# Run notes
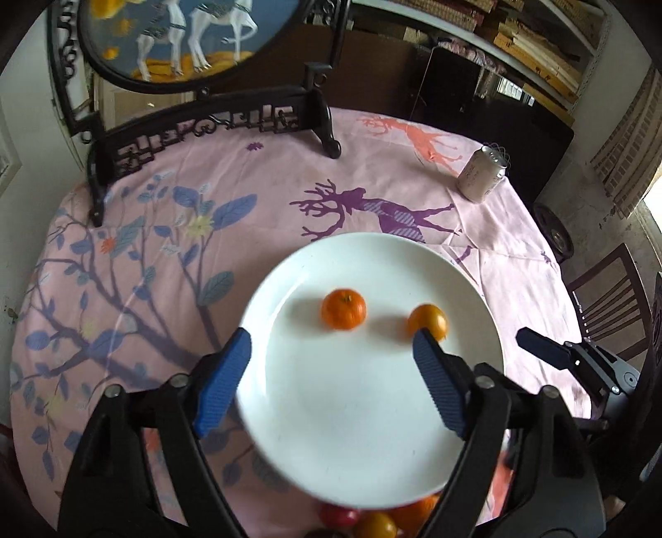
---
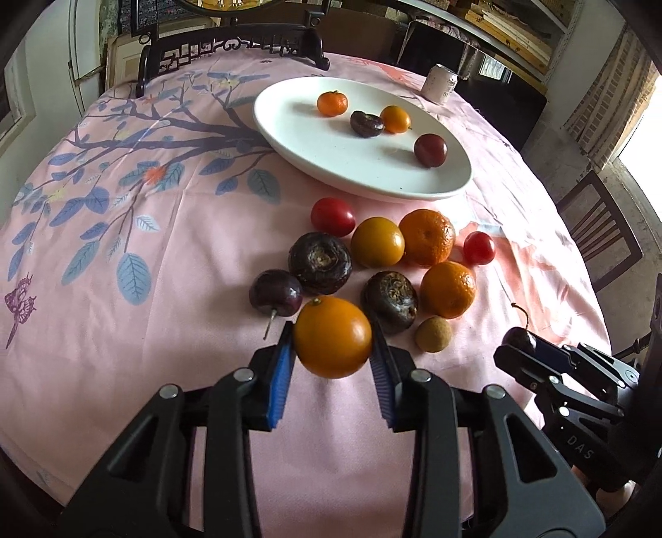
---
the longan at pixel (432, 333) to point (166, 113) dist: 15 inches
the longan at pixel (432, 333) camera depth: 6 inches
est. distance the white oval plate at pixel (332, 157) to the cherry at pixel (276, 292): 6 inches
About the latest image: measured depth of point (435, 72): 16 inches
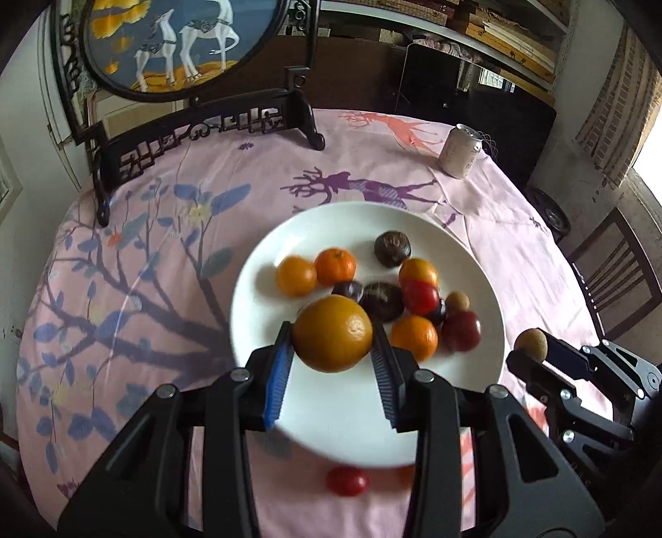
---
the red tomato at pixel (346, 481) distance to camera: 5 inches
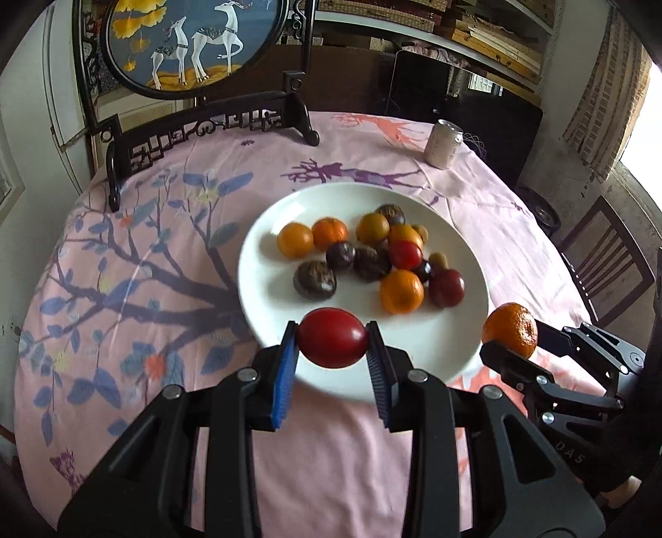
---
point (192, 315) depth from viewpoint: 8 inches
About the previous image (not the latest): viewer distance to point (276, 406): 3 inches
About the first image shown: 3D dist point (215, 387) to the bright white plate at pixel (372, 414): 6 inches
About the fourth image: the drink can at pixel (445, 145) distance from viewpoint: 16 inches
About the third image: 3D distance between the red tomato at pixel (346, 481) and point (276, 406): 5 inches
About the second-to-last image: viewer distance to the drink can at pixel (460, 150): 14 inches
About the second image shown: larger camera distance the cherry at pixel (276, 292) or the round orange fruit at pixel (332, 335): the cherry
